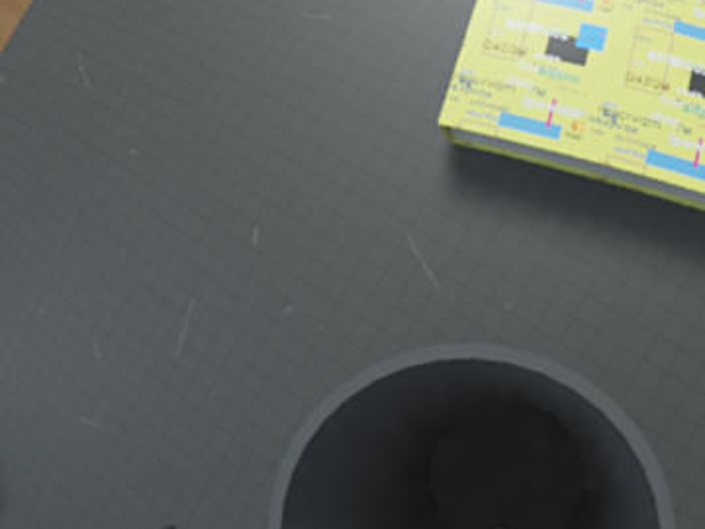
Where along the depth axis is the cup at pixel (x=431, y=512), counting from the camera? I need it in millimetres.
approximately 214 millimetres
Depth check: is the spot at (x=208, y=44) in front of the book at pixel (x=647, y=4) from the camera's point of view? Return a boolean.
false
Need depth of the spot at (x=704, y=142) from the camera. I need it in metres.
approximately 0.195 metres
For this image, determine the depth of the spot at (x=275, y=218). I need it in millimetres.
approximately 263 millimetres
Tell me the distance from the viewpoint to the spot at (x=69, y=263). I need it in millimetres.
approximately 296 millimetres
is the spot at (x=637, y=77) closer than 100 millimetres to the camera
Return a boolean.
false
